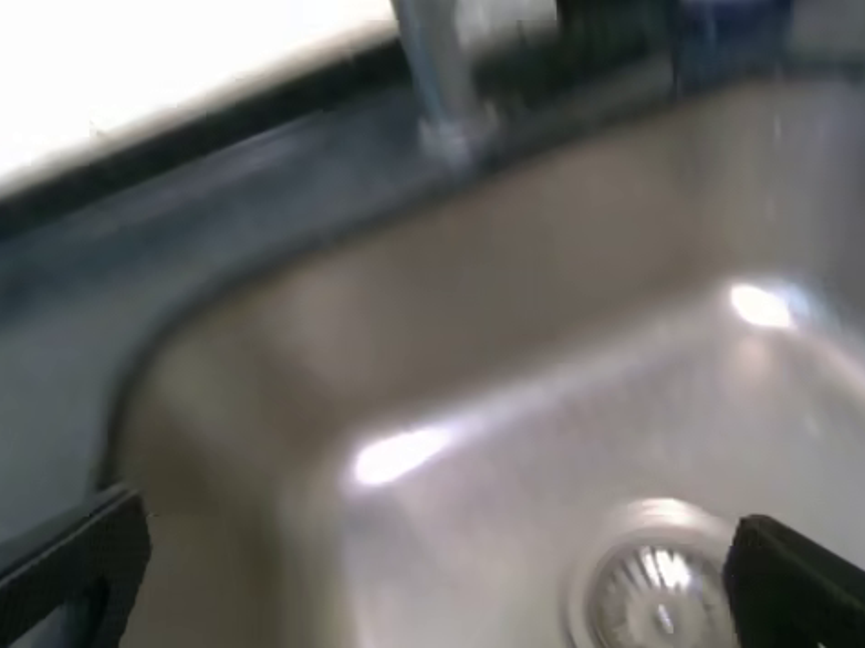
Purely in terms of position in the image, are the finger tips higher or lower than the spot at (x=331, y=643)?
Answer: higher
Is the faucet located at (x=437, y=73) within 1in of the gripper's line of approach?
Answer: no
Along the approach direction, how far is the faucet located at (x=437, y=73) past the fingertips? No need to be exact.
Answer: 29cm
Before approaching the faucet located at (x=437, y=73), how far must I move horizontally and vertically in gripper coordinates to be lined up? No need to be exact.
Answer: 1cm to the left; 4cm up
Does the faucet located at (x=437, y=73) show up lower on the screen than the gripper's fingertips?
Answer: no
